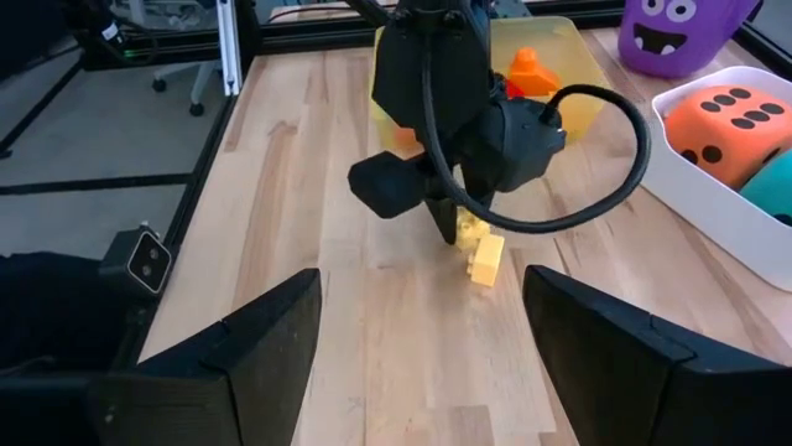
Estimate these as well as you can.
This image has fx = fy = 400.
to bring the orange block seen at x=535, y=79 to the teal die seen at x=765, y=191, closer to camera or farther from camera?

closer

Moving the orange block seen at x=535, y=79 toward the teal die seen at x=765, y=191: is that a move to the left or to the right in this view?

right

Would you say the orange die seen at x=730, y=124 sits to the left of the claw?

no

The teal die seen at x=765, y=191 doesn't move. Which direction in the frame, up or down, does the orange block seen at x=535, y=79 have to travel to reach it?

down

